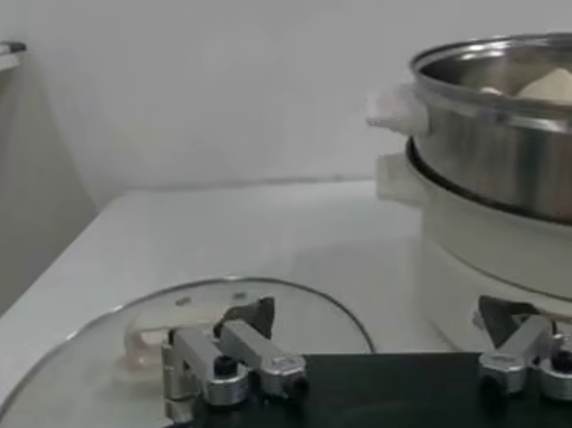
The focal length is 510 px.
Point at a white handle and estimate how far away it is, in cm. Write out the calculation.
Position in the image: (397, 110)
Endpoints: (368, 110), (427, 110)
Span in the image = 427 − 368 = 59 px
Physical span ≈ 4.5 cm
Depth = focal length × physical span / span in the image = 510 × 4.5 / 59 = 38.9 cm
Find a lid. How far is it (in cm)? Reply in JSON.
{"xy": [84, 397], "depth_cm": 38.6}
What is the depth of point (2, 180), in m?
0.733
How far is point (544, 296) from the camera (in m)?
0.334
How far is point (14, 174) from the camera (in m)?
0.730
